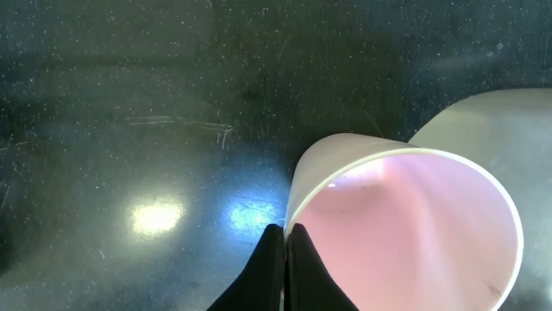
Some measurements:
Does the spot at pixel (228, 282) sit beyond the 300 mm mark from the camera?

No.

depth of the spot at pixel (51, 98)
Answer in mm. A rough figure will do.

139 mm.

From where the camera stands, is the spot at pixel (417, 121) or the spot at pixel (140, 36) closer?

The spot at pixel (140, 36).

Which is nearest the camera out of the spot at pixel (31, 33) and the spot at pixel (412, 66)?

The spot at pixel (31, 33).

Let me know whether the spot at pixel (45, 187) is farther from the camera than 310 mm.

No.

